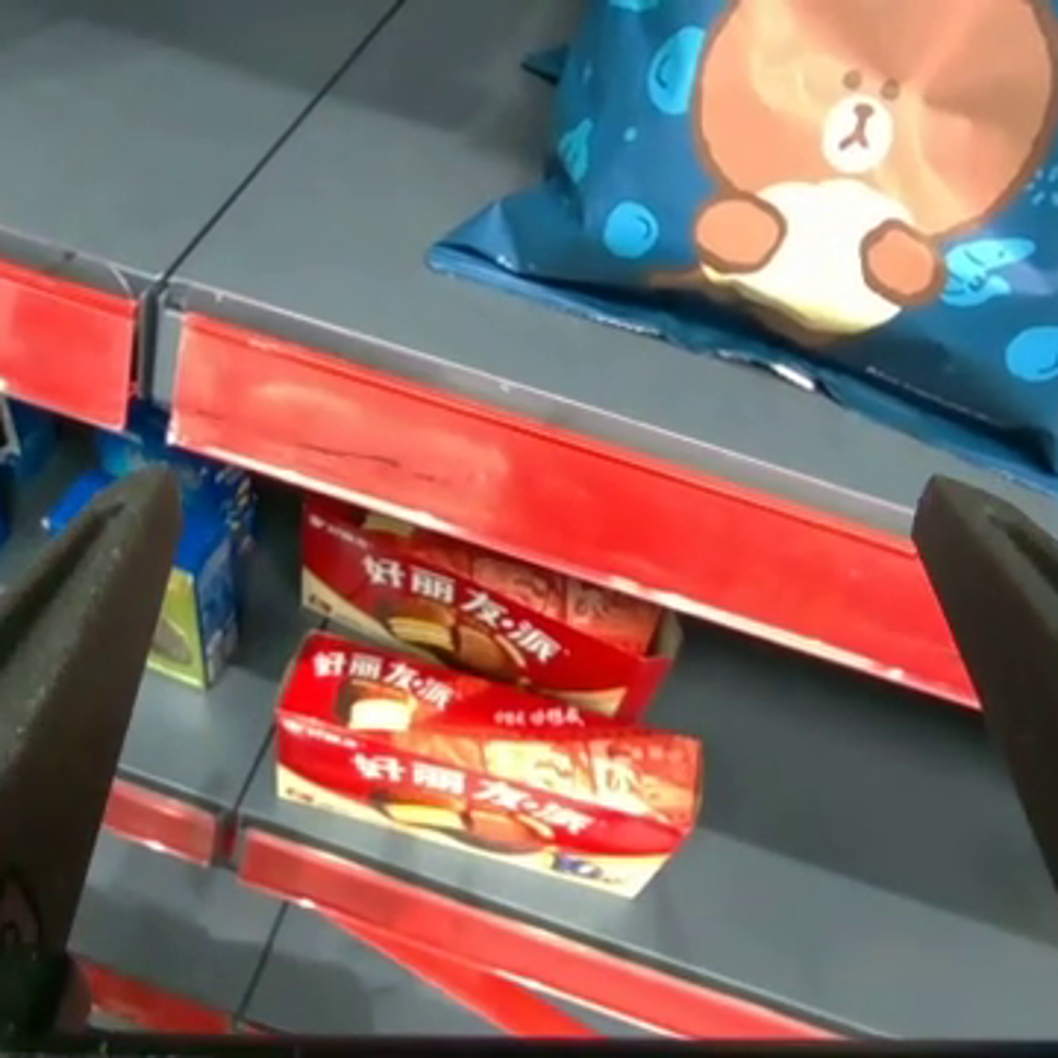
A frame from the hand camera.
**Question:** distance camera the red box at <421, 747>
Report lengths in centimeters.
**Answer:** Roughly 52.3 centimeters.

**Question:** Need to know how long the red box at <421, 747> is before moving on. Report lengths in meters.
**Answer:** That's around 0.232 meters.

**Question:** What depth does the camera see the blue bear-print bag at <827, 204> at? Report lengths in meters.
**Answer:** 0.249 meters, roughly.

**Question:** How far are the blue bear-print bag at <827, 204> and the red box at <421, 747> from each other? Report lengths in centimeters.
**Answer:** Roughly 36.3 centimeters in a straight line.

